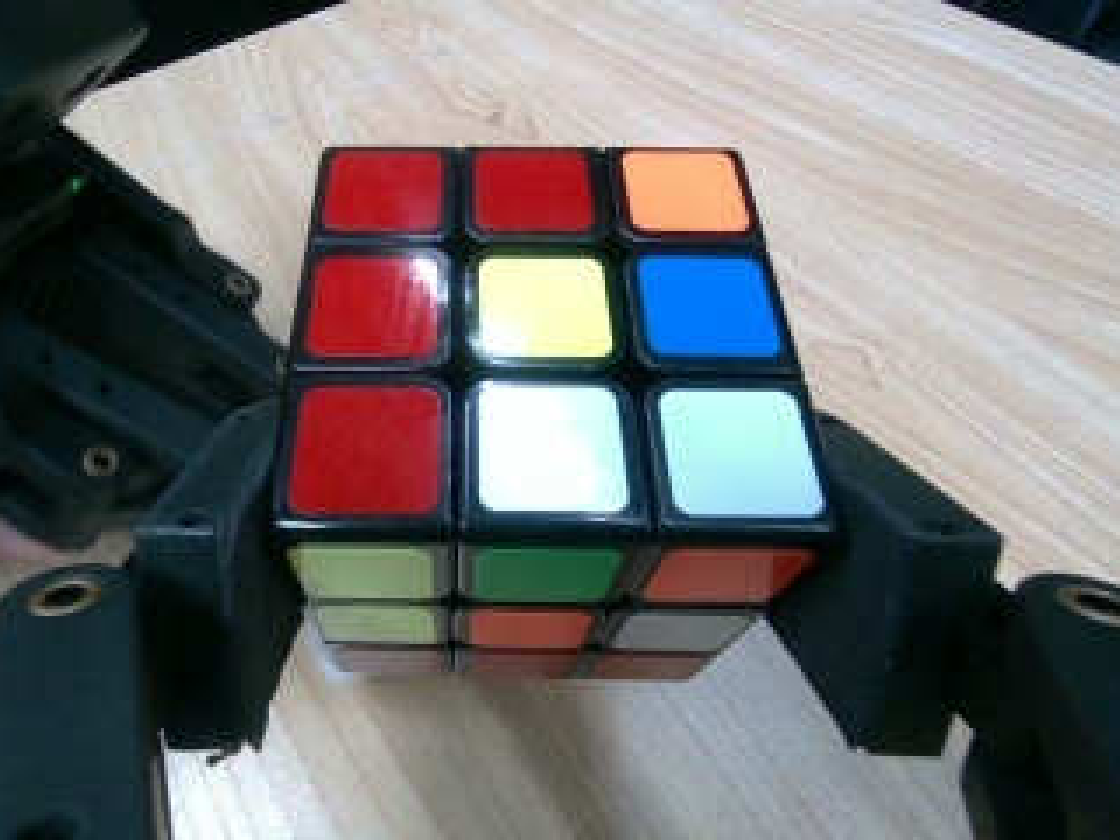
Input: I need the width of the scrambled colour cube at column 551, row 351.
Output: about 0.052 m
